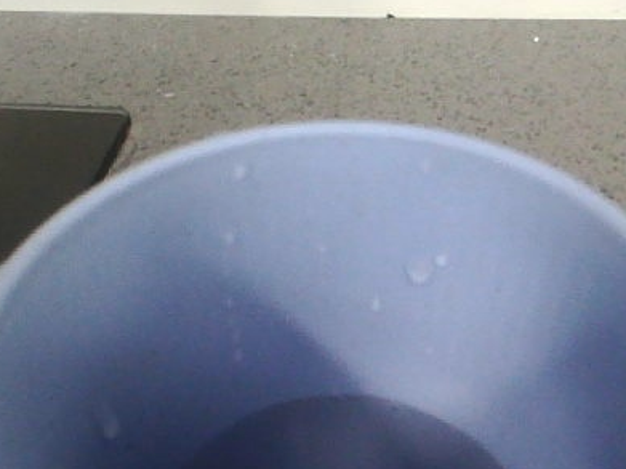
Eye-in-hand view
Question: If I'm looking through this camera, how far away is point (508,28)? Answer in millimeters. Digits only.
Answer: 392

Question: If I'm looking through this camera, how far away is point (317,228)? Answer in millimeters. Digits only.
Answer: 120

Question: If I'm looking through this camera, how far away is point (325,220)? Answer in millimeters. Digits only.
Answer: 120

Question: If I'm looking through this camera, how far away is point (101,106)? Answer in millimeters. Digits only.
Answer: 339

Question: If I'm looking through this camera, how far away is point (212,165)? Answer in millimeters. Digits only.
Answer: 112

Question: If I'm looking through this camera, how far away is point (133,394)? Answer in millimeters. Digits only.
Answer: 111

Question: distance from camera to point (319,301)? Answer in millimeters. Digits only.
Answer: 126

